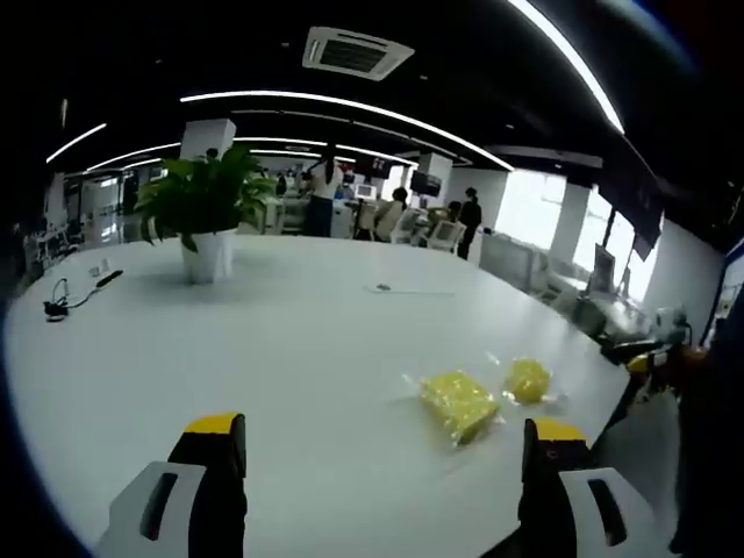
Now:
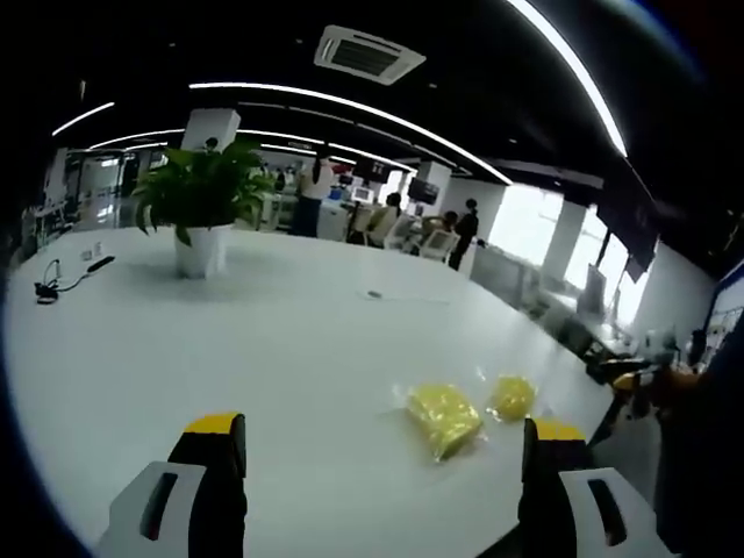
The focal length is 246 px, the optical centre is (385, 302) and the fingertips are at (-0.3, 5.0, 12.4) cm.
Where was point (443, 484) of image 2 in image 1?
[458, 472]
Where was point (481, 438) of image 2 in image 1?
[499, 422]
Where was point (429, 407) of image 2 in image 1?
[443, 393]
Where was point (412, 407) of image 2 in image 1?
[425, 394]
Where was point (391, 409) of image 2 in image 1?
[402, 398]
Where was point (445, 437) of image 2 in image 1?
[461, 423]
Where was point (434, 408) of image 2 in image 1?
[448, 393]
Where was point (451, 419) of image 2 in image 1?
[466, 404]
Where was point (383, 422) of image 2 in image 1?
[394, 411]
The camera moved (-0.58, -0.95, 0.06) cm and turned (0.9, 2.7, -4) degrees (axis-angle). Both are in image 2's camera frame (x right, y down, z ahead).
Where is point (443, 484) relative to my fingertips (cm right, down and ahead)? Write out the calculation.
Same point in image 1: (458, 472)
Lens distortion: too large to triangulate
Depth: about 22.1 cm
Right of the camera: about 6.7 cm
Down from the camera: about 21.0 cm
From the fingertips = (right, down, depth) - fingertips = (6.7, 21.0, 22.1) - (-0.3, 5.0, 12.4) = (7.0, 16.0, 9.7) cm
Between the fingers? no
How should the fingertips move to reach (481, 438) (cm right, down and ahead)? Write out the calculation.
Same point in image 1: (499, 422)
Lens distortion: too large to triangulate
Depth: about 29.8 cm
Right of the camera: about 14.0 cm
Down from the camera: about 19.8 cm
From the fingertips = (right, down, depth) - fingertips = (14.0, 19.8, 29.8) - (-0.3, 5.0, 12.4) = (14.3, 14.8, 17.4) cm
Between the fingers? no
